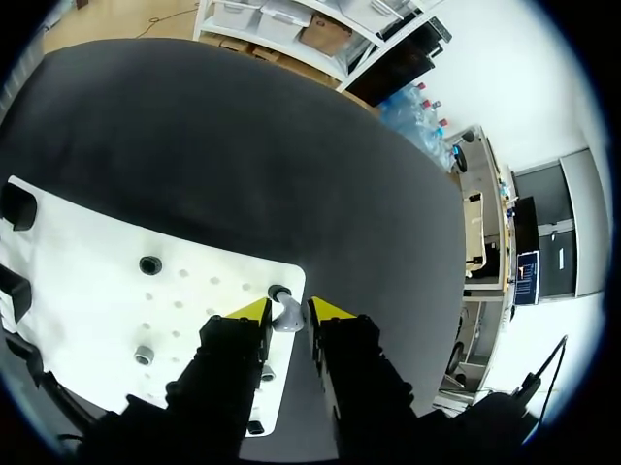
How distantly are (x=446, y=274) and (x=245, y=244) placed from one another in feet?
0.956

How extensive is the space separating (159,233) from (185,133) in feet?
0.231

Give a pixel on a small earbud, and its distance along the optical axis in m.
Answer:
(288,316), 0.093 m

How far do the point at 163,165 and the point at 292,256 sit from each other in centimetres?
10.6

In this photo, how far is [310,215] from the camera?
148mm

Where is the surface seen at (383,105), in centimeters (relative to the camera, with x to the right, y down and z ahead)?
(70.7, -99.8, 136.9)

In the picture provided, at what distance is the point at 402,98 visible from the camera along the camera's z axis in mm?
1175

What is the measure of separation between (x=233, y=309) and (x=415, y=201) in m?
0.224

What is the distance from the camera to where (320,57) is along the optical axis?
1.049 metres

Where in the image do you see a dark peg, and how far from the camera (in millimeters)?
(278, 292), 114 millimeters

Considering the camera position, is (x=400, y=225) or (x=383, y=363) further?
(x=400, y=225)

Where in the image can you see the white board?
(108, 292)

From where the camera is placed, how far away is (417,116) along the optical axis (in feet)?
3.569

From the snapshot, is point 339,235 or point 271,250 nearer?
point 271,250

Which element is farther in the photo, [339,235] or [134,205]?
[339,235]

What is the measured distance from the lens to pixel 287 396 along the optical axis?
0.119 m

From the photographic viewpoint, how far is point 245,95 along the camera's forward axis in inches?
5.46

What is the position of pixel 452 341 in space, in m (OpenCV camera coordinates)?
(0.296, 0.221, 0.260)

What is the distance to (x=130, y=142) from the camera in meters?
0.096

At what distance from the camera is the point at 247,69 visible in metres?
0.144
